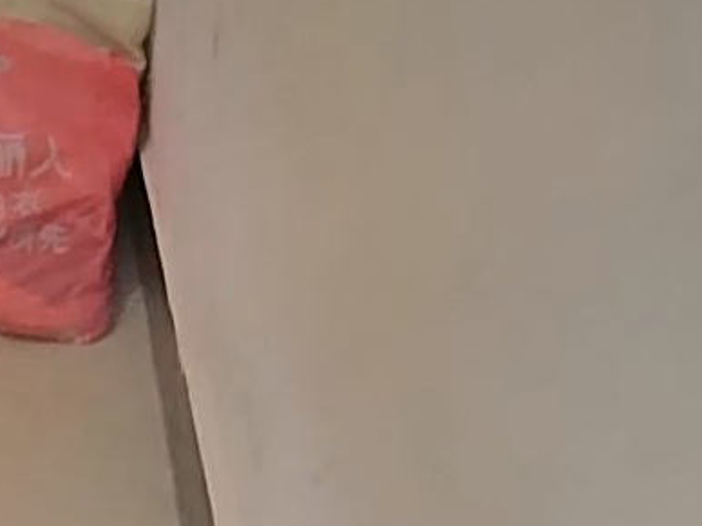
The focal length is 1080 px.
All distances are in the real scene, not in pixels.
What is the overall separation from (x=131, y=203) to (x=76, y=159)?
80mm

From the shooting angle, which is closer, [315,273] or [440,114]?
[440,114]

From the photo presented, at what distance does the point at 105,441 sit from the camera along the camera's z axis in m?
0.914

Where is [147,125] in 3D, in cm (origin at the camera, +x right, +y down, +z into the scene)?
(-20.5, -13.9, 107.5)

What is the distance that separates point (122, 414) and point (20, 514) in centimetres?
12.8

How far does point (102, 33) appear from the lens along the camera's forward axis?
105.6 centimetres

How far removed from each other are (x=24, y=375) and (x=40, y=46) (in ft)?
0.980

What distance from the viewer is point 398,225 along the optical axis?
102.3 centimetres

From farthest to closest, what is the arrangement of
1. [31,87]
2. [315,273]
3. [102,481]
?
[315,273] > [31,87] > [102,481]

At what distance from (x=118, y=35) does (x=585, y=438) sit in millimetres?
591

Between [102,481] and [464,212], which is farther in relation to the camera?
[464,212]

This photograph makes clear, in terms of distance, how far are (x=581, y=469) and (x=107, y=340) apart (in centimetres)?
45.5

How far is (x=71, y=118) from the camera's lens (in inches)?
39.57

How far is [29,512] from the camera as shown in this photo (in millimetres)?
846

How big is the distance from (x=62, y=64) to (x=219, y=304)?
0.310 m

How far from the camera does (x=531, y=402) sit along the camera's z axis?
38.35 inches

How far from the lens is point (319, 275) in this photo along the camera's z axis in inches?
42.22

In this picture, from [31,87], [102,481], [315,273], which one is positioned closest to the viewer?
[102,481]

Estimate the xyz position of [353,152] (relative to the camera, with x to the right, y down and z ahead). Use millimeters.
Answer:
(2, -105, 1021)

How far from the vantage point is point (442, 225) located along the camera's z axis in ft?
3.303

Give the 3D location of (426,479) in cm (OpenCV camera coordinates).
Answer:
(7.1, 20.6, 103.2)

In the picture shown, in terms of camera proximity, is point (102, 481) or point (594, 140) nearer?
point (102, 481)

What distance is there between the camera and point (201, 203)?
1.107 meters
